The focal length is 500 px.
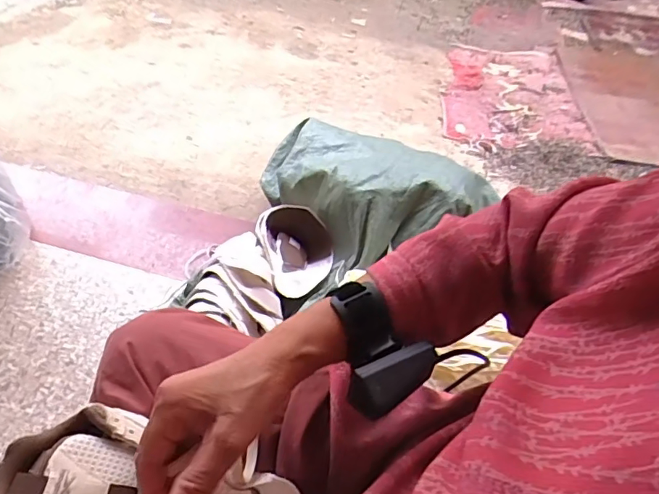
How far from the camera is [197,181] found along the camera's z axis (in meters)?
1.36

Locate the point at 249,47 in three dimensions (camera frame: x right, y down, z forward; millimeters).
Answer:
(-369, -919, 2277)

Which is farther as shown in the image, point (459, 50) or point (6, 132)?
point (459, 50)

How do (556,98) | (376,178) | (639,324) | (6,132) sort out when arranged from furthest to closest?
(556,98) → (6,132) → (376,178) → (639,324)

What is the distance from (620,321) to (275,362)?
201 millimetres

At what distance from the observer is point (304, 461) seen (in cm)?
38.0

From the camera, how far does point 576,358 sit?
0.28 m

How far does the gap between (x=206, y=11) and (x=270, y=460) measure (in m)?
2.67

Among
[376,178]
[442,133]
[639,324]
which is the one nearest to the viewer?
[639,324]

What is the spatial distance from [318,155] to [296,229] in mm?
180

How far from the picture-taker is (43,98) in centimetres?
161.0

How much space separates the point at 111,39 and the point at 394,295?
220.4cm

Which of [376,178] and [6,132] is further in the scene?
[6,132]

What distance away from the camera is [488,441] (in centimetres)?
25.9

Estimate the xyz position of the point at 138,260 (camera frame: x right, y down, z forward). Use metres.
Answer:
(-0.418, 0.030, 1.067)

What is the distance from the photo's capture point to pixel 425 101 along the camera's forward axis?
6.902 feet

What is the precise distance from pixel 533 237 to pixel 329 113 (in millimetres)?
1611

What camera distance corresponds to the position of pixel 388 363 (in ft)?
1.17

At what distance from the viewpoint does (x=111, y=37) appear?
213.0cm

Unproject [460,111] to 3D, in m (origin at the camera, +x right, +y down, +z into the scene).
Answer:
(0.522, -0.544, 2.042)

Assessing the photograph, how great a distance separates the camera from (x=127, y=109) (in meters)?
1.65

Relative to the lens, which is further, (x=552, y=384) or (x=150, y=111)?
(x=150, y=111)

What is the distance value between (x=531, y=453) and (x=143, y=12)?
2.75m
